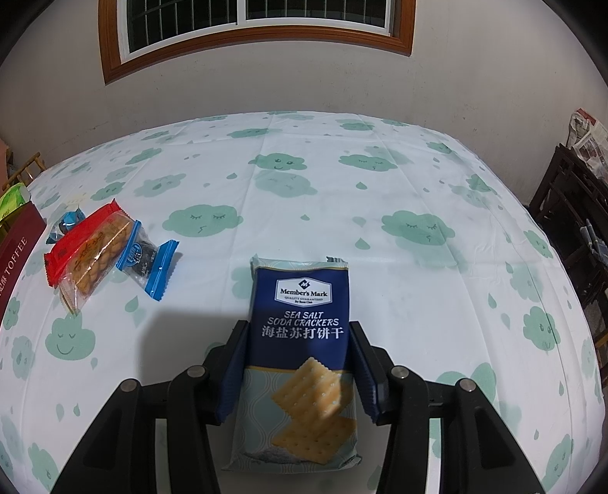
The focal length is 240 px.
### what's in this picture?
A black gripper is around a packet of sea salt soda crackers on a table with a cloud-patterned cloth, with a few other wrapped snacks to the left and a window behind.

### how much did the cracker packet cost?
Can't tell from the photo.

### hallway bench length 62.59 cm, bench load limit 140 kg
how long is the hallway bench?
The hallway bench is 62.59 cm long.

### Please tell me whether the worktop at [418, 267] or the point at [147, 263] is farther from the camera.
Looks like the worktop.

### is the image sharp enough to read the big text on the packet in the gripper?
Yes, the large print on it is readable.

